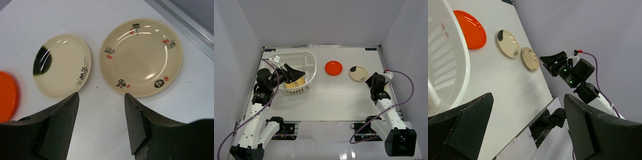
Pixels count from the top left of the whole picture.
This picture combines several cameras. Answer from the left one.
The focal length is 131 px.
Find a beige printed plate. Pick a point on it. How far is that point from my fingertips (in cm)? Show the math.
Where the fingertips would meet: at (101, 96), depth ≈ 14.9 cm
Beige printed plate: at (142, 56), depth ≈ 25.3 cm
Ahead = object depth - fingertip depth = 25.3 - 14.9 = 10.4 cm
Right of the fingertips ≈ 7.4 cm
Down from the fingertips ≈ -6.6 cm
Straight-line distance = sqrt(ahead^2 + right^2 + down^2) = sqrt(10.4^2 + 7.4^2 + (-6.6)^2) = 14.4 cm
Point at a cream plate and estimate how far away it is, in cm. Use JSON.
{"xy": [62, 70], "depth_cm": 30.1}
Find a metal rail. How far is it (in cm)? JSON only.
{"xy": [187, 20], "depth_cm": 25.4}
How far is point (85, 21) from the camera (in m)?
0.310
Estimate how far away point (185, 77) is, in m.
0.228
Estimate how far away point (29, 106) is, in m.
0.318
